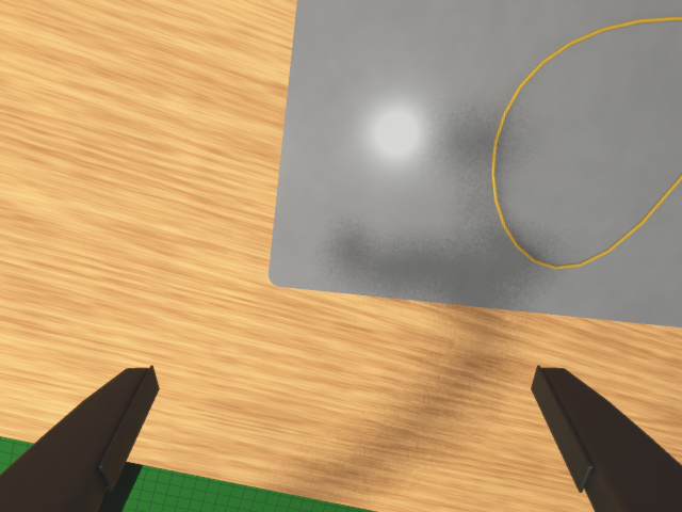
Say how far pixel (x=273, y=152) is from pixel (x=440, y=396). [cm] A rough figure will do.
roughly 27 cm
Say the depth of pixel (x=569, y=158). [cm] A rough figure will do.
It's about 40 cm away.
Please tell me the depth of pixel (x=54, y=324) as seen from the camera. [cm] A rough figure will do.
That's 39 cm.
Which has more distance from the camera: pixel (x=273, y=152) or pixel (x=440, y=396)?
Pixel (x=440, y=396) lies farther out.
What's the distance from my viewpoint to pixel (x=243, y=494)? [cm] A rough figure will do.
Depth: 134 cm.
